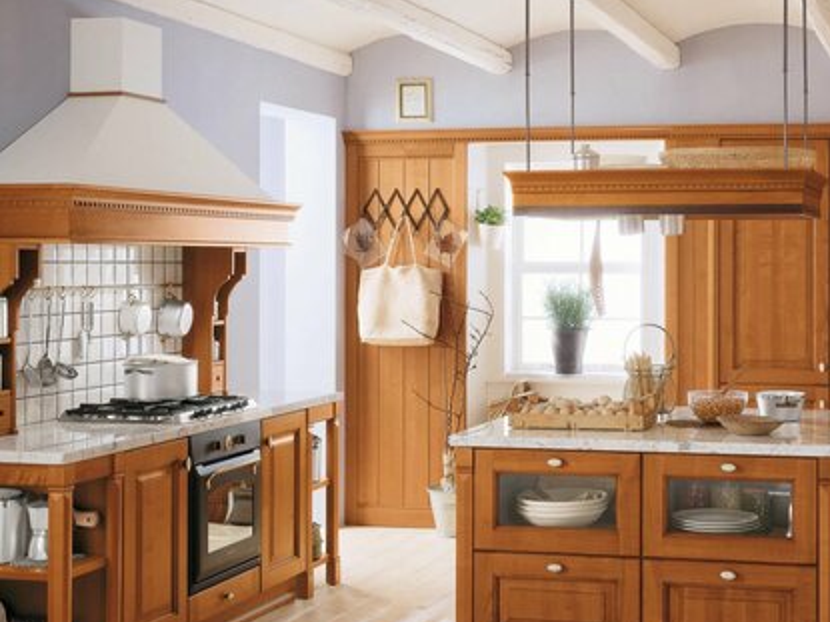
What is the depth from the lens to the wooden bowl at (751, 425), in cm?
495.3
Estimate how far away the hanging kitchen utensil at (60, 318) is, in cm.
553.5
